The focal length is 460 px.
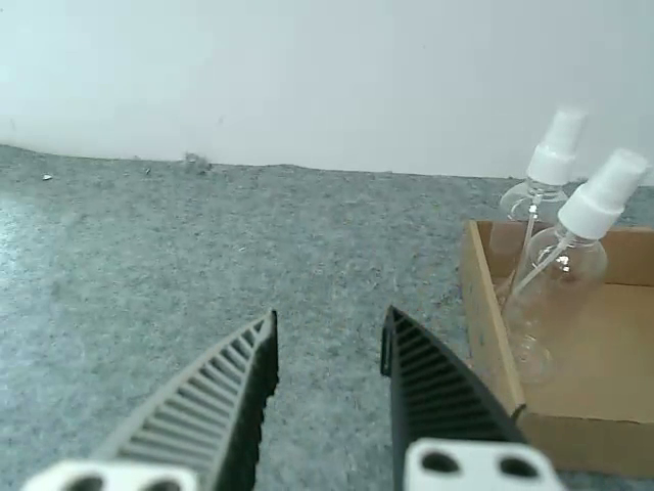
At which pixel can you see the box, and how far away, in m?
(493, 308), 0.263 m

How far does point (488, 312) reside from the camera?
0.870ft

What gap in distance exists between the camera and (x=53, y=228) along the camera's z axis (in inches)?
16.38

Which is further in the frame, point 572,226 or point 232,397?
point 572,226

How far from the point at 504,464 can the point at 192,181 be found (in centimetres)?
45.1

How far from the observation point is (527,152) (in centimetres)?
46.9

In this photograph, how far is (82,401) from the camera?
27.6cm

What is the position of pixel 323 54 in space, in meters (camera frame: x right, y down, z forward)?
(-0.003, -0.179, 0.431)

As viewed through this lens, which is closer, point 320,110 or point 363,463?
point 363,463

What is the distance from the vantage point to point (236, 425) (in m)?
0.084

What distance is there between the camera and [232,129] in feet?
1.595

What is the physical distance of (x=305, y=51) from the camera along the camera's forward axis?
0.431 metres

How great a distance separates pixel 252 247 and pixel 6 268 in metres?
0.197

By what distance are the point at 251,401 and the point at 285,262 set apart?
0.927ft

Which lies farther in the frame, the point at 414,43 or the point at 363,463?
the point at 414,43

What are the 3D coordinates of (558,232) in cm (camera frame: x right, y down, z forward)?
(11.7, -0.7, 23.3)

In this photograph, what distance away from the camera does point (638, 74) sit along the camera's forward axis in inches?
16.33

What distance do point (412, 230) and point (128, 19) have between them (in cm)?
32.7
